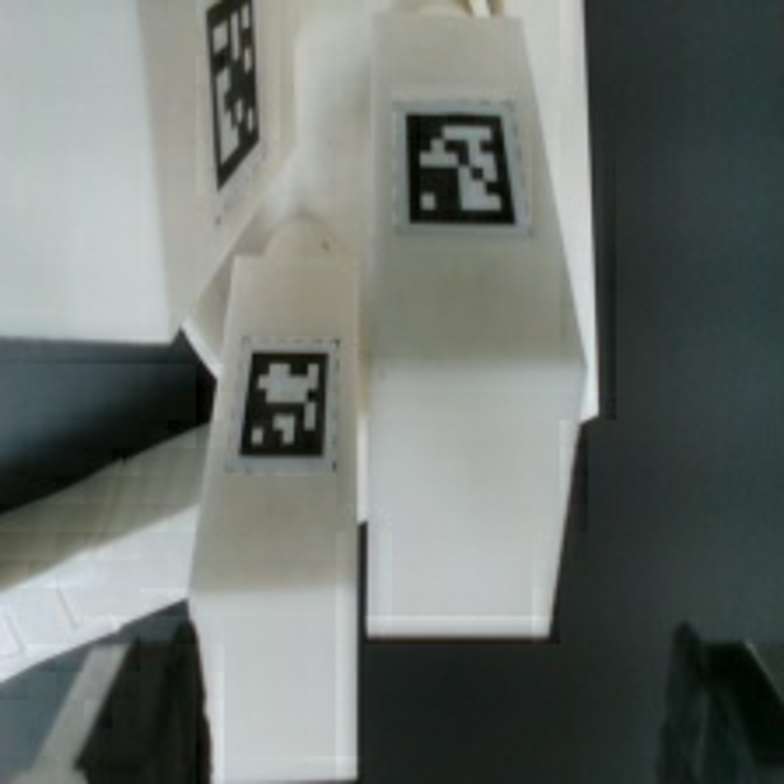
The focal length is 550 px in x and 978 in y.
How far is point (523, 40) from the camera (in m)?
0.122
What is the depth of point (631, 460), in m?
0.223
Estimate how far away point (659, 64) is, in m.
0.177
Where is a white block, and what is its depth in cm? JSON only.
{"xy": [274, 582], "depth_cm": 11.6}
